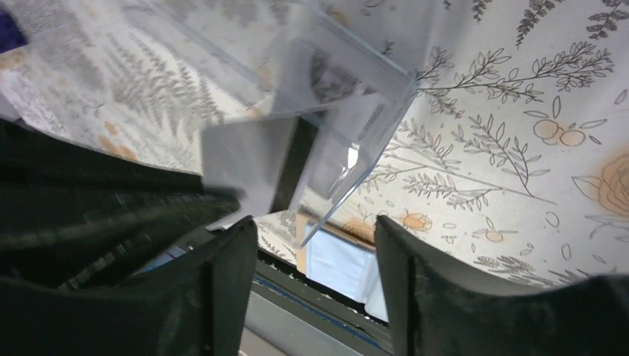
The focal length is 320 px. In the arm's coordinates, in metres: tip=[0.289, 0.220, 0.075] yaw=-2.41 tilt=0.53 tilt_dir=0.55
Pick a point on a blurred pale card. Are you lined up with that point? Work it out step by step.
Blurred pale card: at (238, 159)
Where the gripper would land: (373, 143)
Error right in the image: about -0.031 m
Error up in the image: about 0.033 m, after correcting for the viewing angle (in raw pixels, the point is below the landing spot)
Image right, in the arm's axes = (cos(yaw), sin(yaw)) = (cos(-2.41), sin(-2.41)) = (-0.744, -0.668)
Image up, in the arm's axes = (-sin(yaw), cos(yaw)) = (0.668, -0.744)
Move = error right * image right + error up * image up = -0.031 * (-0.744, -0.668) + 0.033 * (0.668, -0.744) = (0.045, -0.004) m
Target = tip + move = (0.289, 0.220) + (0.045, -0.004) = (0.334, 0.216) m
Distance to move = sqrt(0.045^2 + (-0.004)^2) = 0.045 m
Lined up (within 0.02 m)? 0.045 >= 0.02, so no
